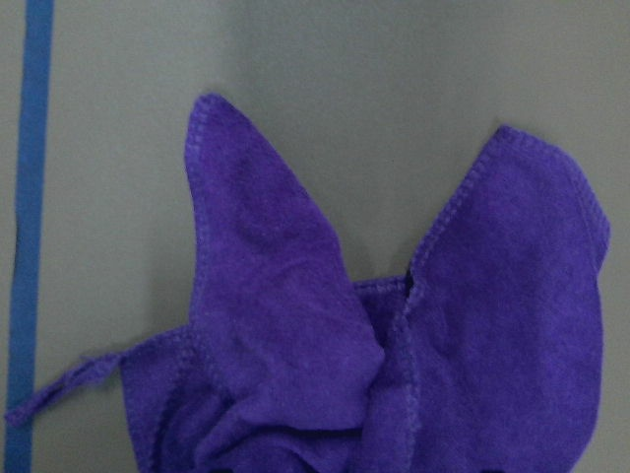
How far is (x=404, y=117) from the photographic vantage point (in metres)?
0.194

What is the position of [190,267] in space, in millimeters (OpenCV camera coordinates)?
(-52, 13, 187)

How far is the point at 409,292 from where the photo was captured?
7.68 inches

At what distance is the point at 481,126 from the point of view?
0.197 metres

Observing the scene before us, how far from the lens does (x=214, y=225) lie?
18.5cm

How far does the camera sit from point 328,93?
0.191 meters

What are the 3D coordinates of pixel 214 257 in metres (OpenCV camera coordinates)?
(-0.041, 0.009, 0.184)

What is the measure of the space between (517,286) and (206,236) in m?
0.133

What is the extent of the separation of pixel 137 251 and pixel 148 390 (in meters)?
0.057

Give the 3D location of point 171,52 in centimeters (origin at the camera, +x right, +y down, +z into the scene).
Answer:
(-5.8, -7.3, 18.3)

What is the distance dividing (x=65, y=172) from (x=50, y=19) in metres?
0.060

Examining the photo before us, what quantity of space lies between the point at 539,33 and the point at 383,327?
5.69 inches

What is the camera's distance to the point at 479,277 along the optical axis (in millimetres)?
197

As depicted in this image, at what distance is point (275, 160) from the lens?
0.189 meters

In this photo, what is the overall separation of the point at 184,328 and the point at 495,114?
6.30 inches

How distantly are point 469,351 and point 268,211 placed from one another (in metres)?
0.104

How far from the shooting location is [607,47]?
0.661ft

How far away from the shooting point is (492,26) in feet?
0.643
